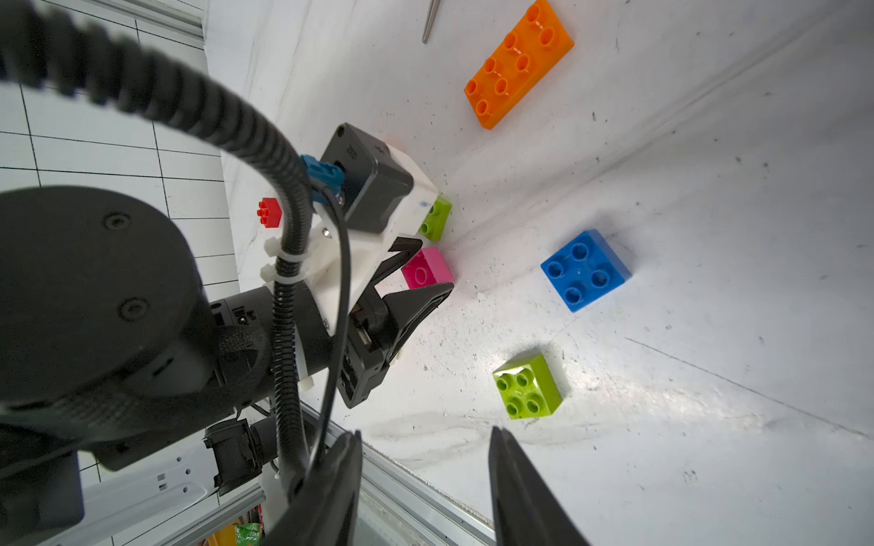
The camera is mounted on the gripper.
the pink square plastic brick seen at [426, 270] approach depth from the jaw tips	156 millimeters
the small lime square brick seen at [523, 378] approach depth from the jaw tips	88 millimeters
the blue brick seen at [584, 270] approach depth from the jaw tips	87 millimeters
the blue brick seen at [584, 270] offset left or right of the gripper	right by 85 millimeters
the small lime square brick seen at [523, 378] L/R of the gripper	right
the blue brick seen at [584, 270] vertical displacement from fingertip boresight, wrist camera	up by 15 millimeters
